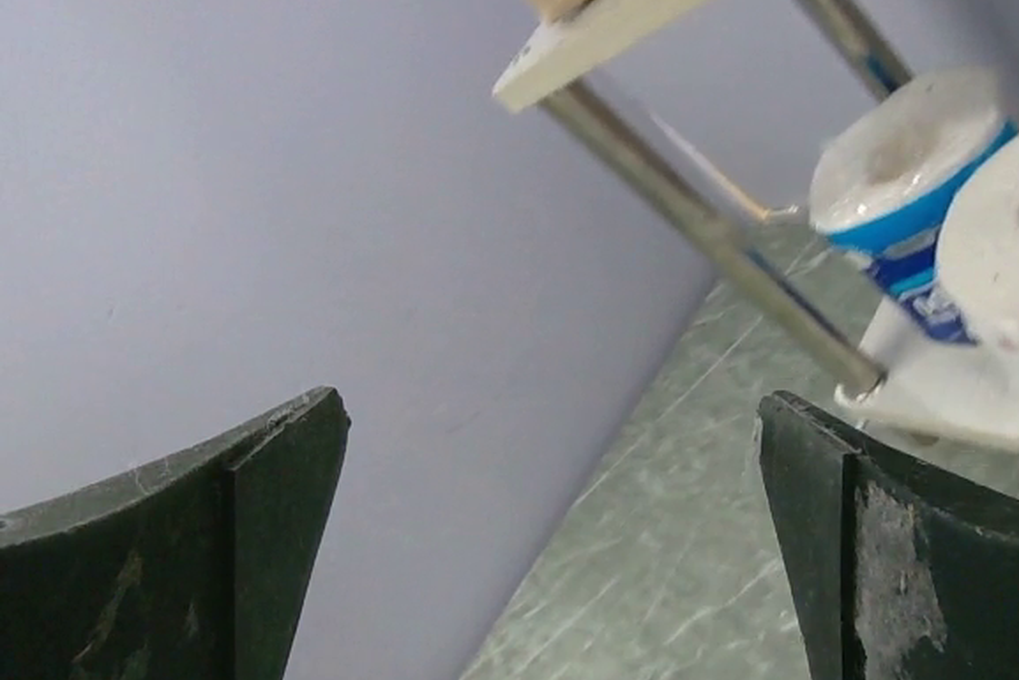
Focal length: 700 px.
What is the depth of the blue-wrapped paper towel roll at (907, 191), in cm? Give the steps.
Physical size ≈ 11.7 cm
Edge pixels: (885, 293), (933, 73)
Size in the image = √((933 - 885)² + (293 - 73)²) = 225 px
Distance = focal length × physical size / size in the image = 700 × 11.7 / 225 = 36.4 cm
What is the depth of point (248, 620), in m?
0.103
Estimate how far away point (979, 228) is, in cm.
27.8
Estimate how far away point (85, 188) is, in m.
0.557
